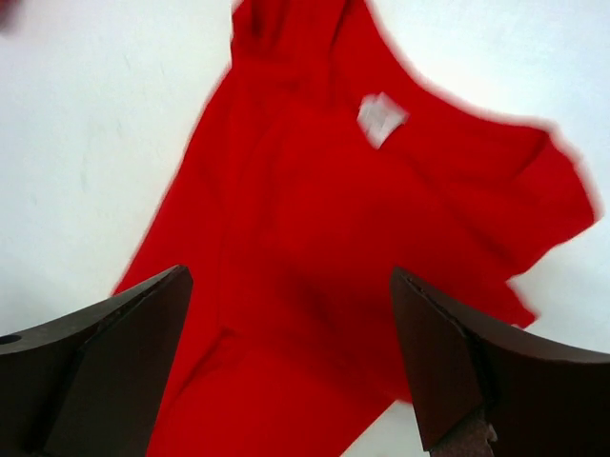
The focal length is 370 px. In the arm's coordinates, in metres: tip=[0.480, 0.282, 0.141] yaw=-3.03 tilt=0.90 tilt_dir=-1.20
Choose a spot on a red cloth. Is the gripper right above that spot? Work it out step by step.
Red cloth: at (291, 218)
Going straight down, the gripper lands at: (348, 253)
Offset right in the image ≈ -0.043 m
Offset up in the image ≈ 0.024 m
Image right, in the arm's axes = (cos(yaw), sin(yaw)) = (cos(-3.03), sin(-3.03)) = (-0.994, -0.111)
Image up, in the arm's axes = (-sin(yaw), cos(yaw)) = (0.111, -0.994)
Move = offset right × image right + offset up × image up = -0.043 × (-0.994, -0.111) + 0.024 × (0.111, -0.994) = (0.045, -0.019) m
New position = tip + move = (0.480, 0.282) + (0.045, -0.019) = (0.525, 0.263) m
Length of the move = √(0.045² + (-0.019)²) = 0.049 m
Lined up (within 0.02 m)? 0.049 ≥ 0.02, so no
